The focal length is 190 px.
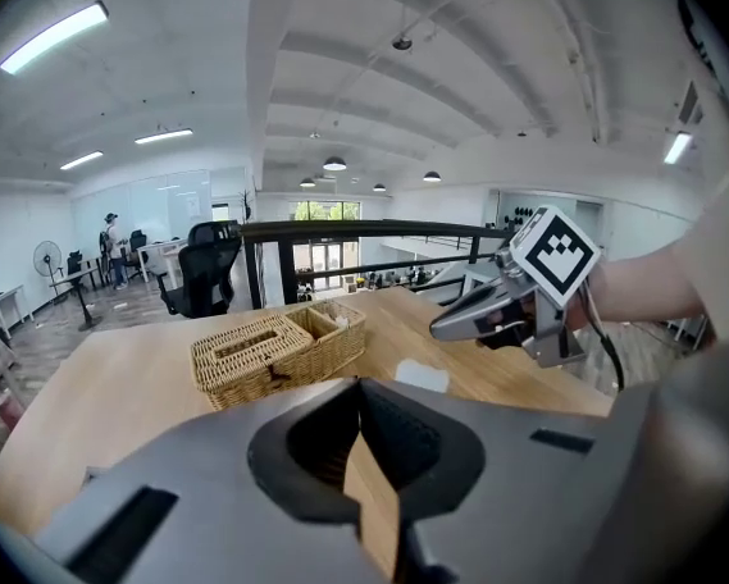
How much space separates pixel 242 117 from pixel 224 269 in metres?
4.442

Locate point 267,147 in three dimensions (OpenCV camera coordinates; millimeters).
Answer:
(-2999, -4461, 4685)

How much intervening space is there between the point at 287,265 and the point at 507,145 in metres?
6.496

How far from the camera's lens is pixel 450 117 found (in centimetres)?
352.3

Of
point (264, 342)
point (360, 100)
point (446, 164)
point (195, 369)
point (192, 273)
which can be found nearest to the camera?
point (195, 369)

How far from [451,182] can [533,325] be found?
6961 mm

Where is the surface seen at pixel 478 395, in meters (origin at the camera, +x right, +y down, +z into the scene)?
(0.215, 0.196, 0.316)

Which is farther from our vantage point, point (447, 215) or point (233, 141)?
point (447, 215)

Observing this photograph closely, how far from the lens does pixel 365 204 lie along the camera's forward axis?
726.4cm

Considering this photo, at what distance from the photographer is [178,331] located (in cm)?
42.8

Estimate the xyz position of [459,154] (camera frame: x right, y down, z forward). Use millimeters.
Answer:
(3041, -4296, 4949)

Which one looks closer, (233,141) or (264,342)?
(264,342)

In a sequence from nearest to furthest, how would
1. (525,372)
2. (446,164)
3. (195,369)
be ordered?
(195,369)
(525,372)
(446,164)

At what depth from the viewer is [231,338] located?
28.1 centimetres

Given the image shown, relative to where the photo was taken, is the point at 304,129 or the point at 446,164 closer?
the point at 304,129

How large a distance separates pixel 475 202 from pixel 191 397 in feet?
22.746

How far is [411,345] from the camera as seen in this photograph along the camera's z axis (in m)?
0.467

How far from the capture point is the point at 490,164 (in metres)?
4.396

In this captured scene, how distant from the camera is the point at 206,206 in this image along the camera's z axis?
3.692m

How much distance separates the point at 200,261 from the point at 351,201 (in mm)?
6877

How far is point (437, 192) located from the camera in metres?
6.062

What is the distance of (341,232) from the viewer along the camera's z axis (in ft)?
2.824

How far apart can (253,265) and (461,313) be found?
0.779 metres
